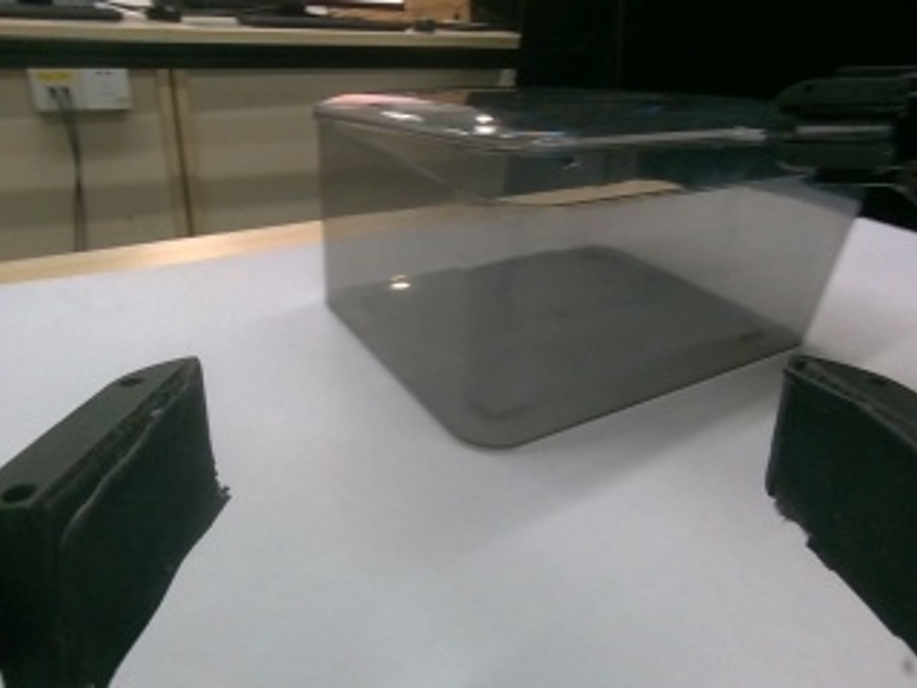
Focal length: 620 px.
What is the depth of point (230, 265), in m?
0.371
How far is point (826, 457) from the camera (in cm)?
8.3
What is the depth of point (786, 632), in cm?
17.4
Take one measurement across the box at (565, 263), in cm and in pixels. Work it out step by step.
Actual size: about 24.3 cm
Endpoints: (327, 276), (836, 249)
Size in pixels = sqrt((836 - 327)^2 + (276 - 249)^2) = 510 px
